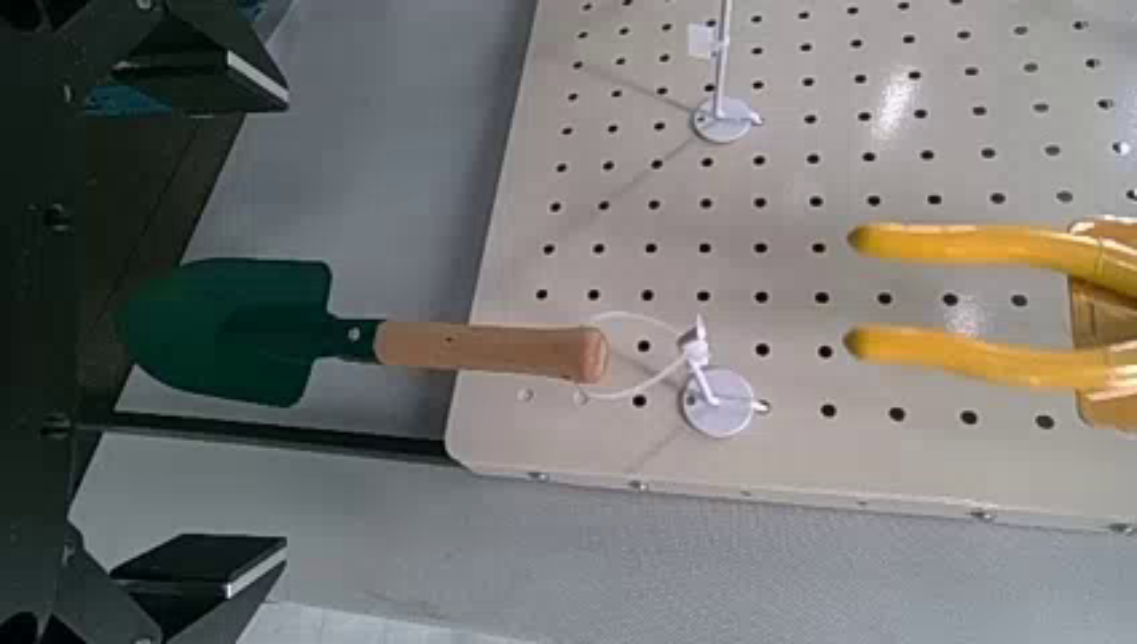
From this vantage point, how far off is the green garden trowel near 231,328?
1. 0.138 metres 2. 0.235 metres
2
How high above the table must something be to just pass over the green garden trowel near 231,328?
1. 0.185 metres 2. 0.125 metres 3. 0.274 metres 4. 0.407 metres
2
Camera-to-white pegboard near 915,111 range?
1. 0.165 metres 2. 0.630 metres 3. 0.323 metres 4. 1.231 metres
3
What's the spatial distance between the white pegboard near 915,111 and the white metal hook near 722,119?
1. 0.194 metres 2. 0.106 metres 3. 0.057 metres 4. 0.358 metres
2
